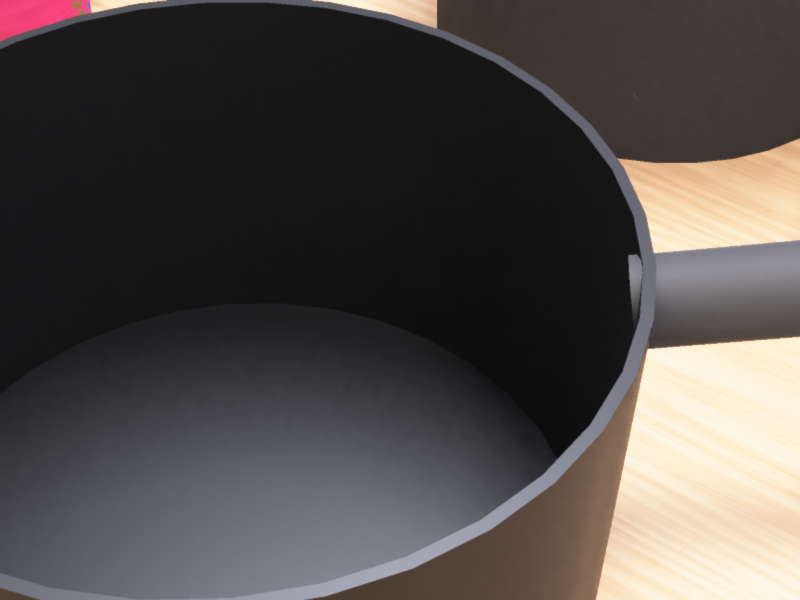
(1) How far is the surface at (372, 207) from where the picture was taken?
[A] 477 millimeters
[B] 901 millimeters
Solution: [A]
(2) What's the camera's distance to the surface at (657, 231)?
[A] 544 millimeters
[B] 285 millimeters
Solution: [A]
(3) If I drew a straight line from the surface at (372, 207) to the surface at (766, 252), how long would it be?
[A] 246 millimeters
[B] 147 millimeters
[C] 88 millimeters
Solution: [B]
